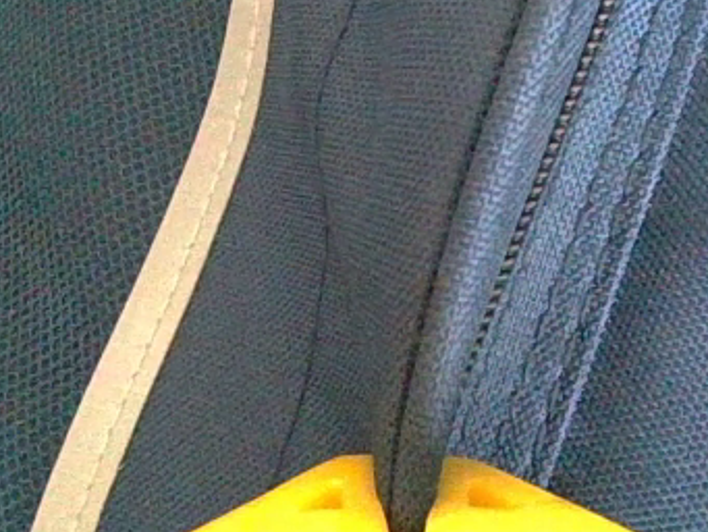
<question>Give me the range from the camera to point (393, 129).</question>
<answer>Estimated at 3.7 in.</answer>
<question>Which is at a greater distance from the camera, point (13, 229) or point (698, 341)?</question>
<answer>My answer is point (13, 229).</answer>
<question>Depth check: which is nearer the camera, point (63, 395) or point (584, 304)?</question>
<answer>Looks like point (584, 304).</answer>
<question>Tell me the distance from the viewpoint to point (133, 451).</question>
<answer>About 4.9 in.</answer>
